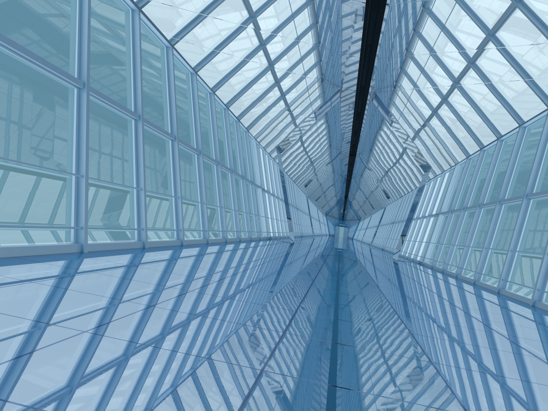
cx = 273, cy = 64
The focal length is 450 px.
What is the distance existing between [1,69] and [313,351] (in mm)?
48536

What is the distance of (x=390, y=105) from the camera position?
1055cm

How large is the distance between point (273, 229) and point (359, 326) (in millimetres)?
18310

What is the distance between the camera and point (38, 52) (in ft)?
143

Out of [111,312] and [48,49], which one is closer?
[111,312]

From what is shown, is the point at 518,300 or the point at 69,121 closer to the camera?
the point at 518,300

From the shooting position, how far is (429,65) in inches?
318

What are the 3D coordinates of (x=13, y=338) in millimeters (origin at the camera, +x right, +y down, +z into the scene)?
(-1281, 1346, 2224)

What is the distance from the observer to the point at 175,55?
466 inches

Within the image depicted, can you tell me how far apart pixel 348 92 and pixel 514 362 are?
655 cm

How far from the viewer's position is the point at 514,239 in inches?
415

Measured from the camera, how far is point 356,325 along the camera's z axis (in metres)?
3.90

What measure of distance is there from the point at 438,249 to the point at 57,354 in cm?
1842

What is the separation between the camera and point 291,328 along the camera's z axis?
3.40m

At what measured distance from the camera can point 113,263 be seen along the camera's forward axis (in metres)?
5.31

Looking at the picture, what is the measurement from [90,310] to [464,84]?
26.7 ft

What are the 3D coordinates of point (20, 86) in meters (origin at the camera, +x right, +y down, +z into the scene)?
(-23.66, 2.11, 42.21)

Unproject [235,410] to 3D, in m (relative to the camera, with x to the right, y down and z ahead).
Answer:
(-0.15, 1.37, 1.80)

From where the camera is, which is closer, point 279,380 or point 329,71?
point 279,380

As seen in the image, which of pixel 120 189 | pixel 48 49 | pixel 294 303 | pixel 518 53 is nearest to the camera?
pixel 294 303

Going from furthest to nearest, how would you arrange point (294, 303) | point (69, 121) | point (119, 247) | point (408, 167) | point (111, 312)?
point (69, 121)
point (408, 167)
point (119, 247)
point (294, 303)
point (111, 312)

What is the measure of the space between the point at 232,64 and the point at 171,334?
8373 millimetres

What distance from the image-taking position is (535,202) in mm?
26425
